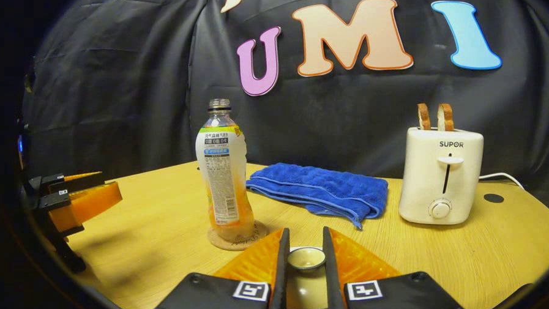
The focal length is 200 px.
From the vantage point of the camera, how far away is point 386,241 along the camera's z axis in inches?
9.03

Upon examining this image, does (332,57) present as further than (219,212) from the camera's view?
Yes

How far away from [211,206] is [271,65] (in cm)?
65.1

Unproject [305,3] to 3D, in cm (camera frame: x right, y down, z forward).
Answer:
(8.8, -67.7, 55.8)

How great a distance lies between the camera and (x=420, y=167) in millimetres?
236

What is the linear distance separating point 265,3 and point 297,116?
64.7 centimetres

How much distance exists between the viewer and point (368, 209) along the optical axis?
0.314 metres

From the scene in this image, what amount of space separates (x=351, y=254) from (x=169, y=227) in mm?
321

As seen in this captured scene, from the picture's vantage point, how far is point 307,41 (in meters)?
0.592

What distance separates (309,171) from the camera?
49.5cm

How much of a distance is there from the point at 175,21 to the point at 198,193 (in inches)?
45.54

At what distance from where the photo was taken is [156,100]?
2.864 feet

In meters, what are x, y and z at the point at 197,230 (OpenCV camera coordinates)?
(-0.136, 0.146, 0.297)

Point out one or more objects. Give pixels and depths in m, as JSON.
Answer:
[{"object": "round cork coaster", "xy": [237, 239], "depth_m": 0.257}, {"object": "white toaster", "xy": [441, 177], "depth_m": 0.209}, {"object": "folded blue towel", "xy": [320, 189], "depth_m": 0.389}, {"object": "bottle", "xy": [222, 174], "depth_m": 0.235}]

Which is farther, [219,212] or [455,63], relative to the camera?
[455,63]

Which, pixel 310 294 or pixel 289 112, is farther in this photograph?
pixel 289 112

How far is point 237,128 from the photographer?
246mm

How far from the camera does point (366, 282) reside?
0.201 feet
